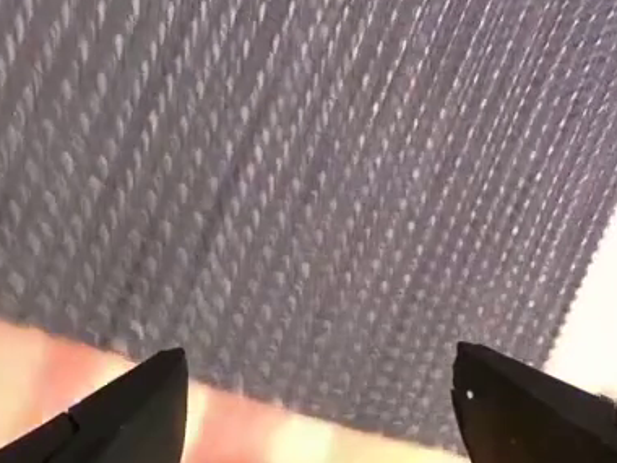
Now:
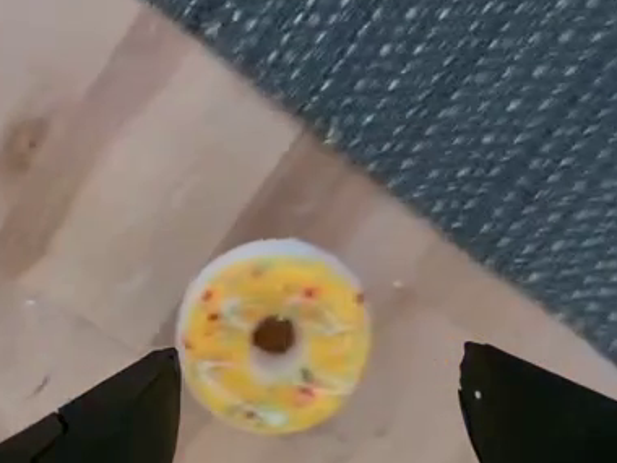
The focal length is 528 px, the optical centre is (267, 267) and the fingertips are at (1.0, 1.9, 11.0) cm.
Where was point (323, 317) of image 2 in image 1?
out of view
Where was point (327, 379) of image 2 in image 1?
out of view
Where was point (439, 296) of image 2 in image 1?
out of view
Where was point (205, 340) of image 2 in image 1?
out of view
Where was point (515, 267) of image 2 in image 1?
[397, 427]
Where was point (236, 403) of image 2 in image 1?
out of view
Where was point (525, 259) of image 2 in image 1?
[402, 420]
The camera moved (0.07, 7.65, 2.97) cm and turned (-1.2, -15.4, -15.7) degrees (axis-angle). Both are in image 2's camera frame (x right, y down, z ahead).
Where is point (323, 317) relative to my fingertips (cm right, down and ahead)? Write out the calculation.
Match in image 1: out of view, so can't triangulate
Estimated depth: about 12.6 cm
Right of the camera = (x - centre x) * depth / focal length = (323 - 267) * 12.6 / 528 = 1.3 cm
Down from the camera = (y - centre y) * depth / focal length = (317 - 267) * 12.6 / 528 = 1.2 cm
From the fingertips = (right, down, depth) - fingertips = (1.3, 1.2, 12.6) - (1.0, 1.9, 11.0) = (0.3, -0.7, 1.6) cm
Would the fingertips close on that exact spot? no
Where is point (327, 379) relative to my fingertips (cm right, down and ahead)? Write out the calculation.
Match in image 1: out of view, so can't triangulate
Estimated depth: about 13.0 cm
Right of the camera = (x - centre x) * depth / focal length = (327 - 267) * 13.0 / 528 = 1.5 cm
Down from the camera = (y - centre y) * depth / focal length = (379 - 267) * 13.0 / 528 = 2.8 cm
From the fingertips = (right, down, depth) - fingertips = (1.5, 2.8, 13.0) - (1.0, 1.9, 11.0) = (0.5, 0.9, 2.0) cm
Would the fingertips close on that exact spot? no
